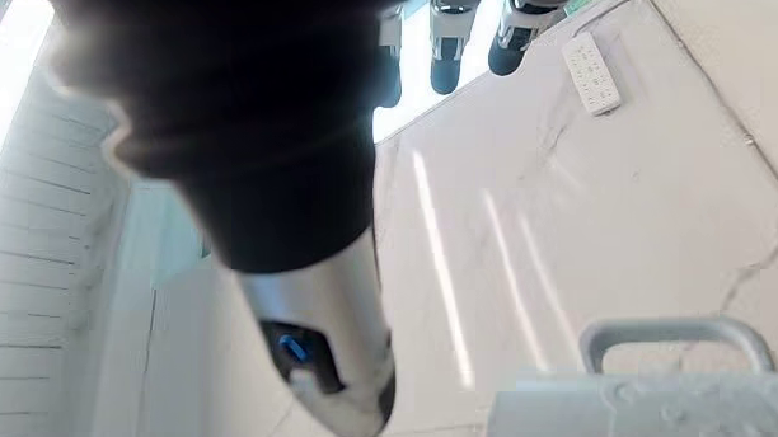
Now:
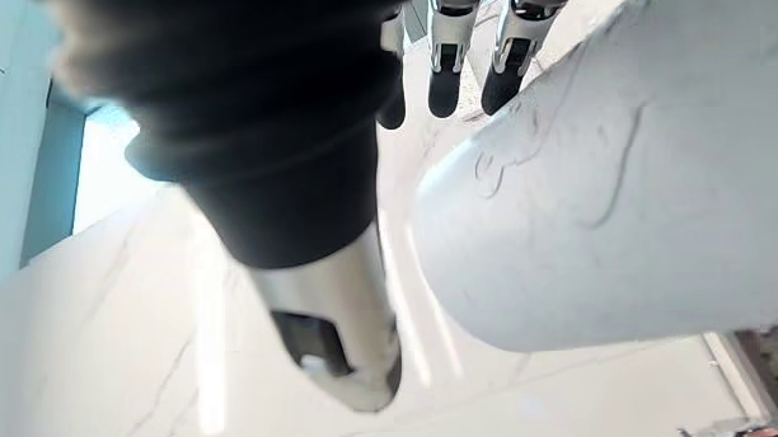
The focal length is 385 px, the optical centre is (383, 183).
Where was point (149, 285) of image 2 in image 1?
hidden
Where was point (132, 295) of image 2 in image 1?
hidden
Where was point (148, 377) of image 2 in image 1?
hidden
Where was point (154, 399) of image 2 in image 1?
hidden
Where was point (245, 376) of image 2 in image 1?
hidden
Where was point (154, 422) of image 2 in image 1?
hidden
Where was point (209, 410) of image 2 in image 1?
hidden
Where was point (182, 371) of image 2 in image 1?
hidden
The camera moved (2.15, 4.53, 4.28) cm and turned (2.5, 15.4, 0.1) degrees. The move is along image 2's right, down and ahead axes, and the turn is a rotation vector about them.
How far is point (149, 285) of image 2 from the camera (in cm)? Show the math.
Match in image 1: hidden, so can't triangulate
Depth by eye ≈ 104.8 cm
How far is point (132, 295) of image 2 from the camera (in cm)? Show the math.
Match in image 1: hidden, so can't triangulate
Depth by eye ≈ 106.2 cm
